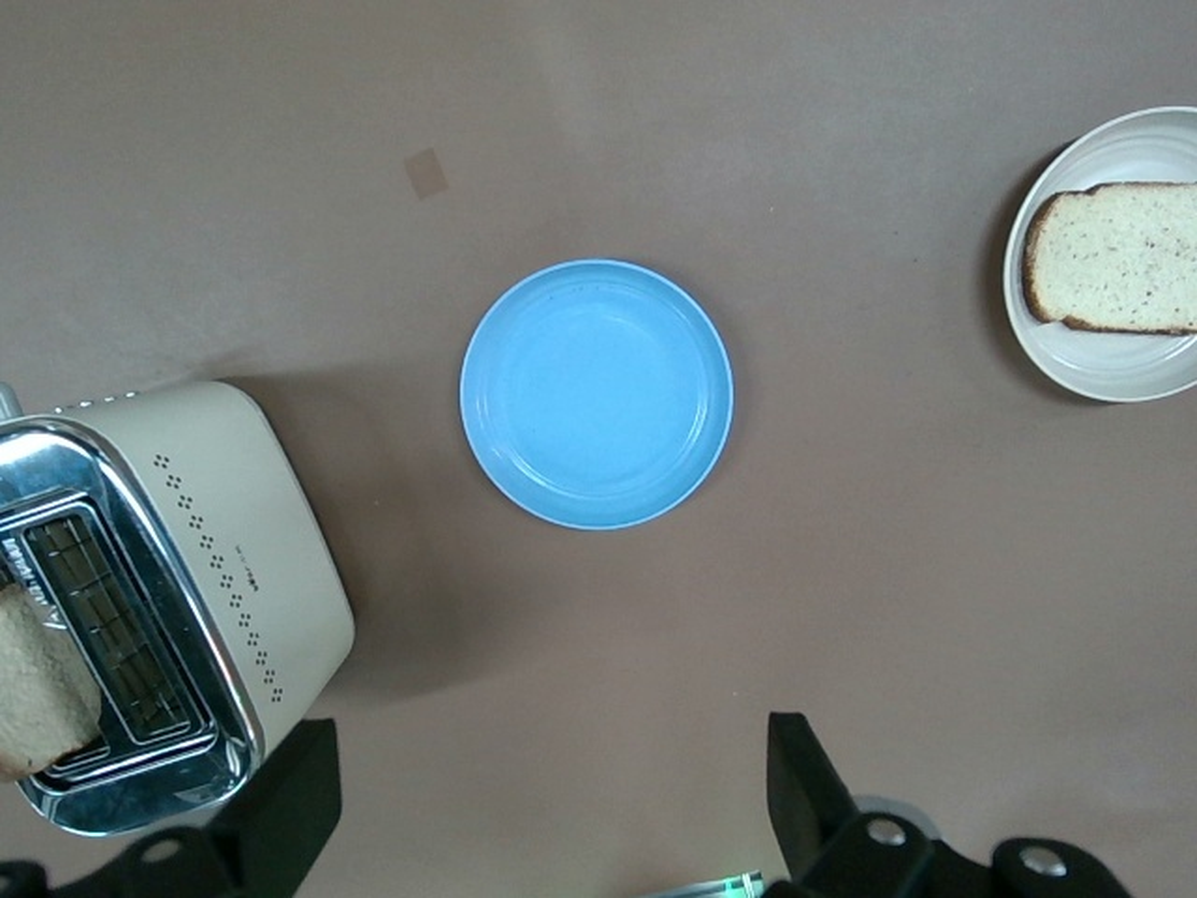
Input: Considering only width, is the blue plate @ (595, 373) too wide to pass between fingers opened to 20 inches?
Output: no
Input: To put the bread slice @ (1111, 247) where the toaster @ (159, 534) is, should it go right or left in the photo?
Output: left
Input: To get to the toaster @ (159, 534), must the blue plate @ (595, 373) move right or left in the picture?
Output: left
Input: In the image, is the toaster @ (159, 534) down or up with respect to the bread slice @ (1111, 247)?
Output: down
